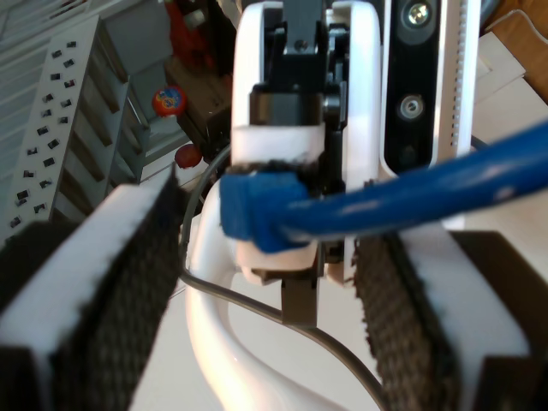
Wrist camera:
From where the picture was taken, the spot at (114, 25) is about 244.6 cm away.
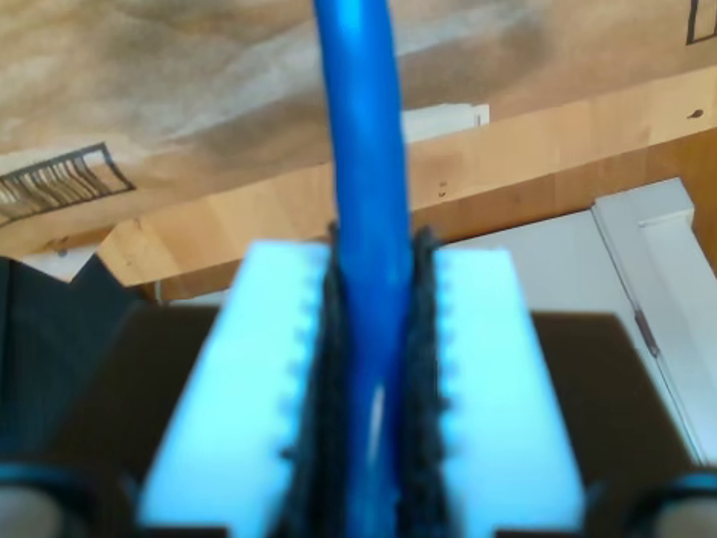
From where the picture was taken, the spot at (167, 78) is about 42.3 cm away.
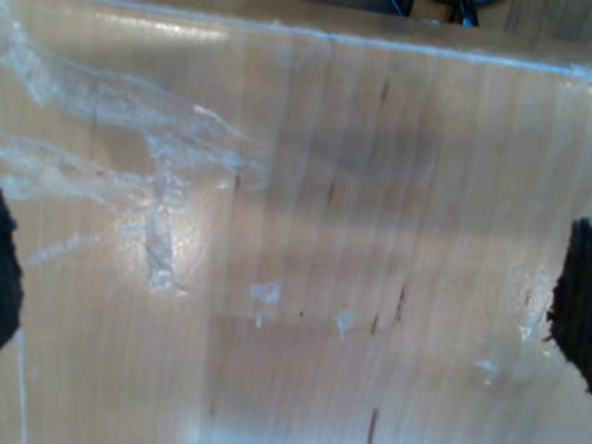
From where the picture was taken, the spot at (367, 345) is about 13.8 cm away.
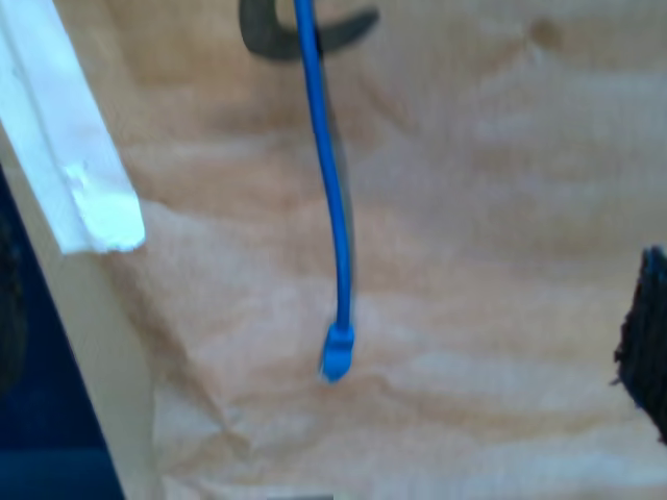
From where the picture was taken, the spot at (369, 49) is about 25.1 cm away.
